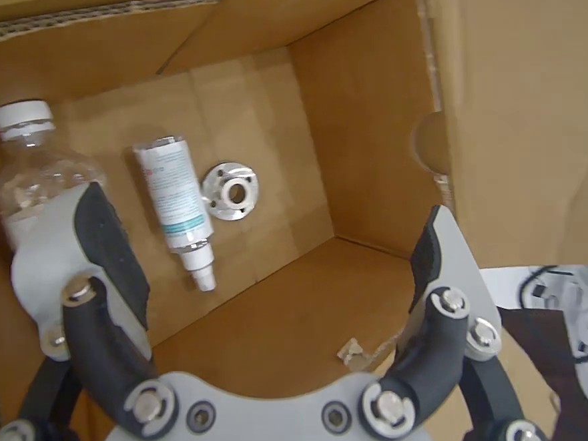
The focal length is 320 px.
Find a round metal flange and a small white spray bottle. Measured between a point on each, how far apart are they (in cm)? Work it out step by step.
Round metal flange: at (231, 192), depth ≈ 31.3 cm
Small white spray bottle: at (176, 200), depth ≈ 25.6 cm
Difference across the image ≈ 3.8 cm
Depth difference = 31.3 − 25.6 = 5.7 cm
Distance = √(difference across the image² + depth difference²) = √(3.8² + 5.7²) = 6.9 cm
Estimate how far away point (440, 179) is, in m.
0.260
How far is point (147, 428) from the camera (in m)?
0.054
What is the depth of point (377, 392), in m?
0.057
